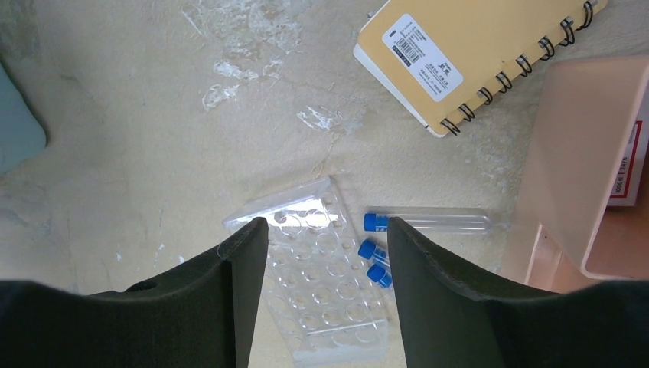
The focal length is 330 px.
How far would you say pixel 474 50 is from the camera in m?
0.183

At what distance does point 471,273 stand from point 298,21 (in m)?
0.189

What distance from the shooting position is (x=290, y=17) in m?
0.211

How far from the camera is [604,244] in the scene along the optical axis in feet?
0.510

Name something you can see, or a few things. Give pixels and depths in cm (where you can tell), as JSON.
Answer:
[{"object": "box", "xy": [629, 165]}, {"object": "yellow spiral notebook", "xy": [467, 61], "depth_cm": 18.5}, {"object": "rack", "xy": [329, 299], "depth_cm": 27.4}, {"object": "tray", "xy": [566, 146], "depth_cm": 15.4}, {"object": "mottled tan table", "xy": [138, 138], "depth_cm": 26.8}]

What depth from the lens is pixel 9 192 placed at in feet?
1.062

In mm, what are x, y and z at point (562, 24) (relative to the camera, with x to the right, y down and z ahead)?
(120, -85, 169)

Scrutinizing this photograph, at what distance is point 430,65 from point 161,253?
273 mm

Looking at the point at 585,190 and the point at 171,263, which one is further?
the point at 171,263

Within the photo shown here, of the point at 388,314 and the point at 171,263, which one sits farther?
the point at 171,263

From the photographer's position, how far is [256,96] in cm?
23.3

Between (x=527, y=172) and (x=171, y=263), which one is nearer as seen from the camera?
(x=527, y=172)

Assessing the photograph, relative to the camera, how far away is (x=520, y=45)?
0.176m

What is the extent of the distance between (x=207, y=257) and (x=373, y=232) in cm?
16.3

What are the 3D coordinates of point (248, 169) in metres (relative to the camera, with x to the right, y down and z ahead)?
(-0.063, -0.015, 0.254)

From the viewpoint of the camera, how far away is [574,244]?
0.138 meters

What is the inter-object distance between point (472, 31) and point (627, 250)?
0.132 meters

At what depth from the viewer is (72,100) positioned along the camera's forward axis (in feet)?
0.889
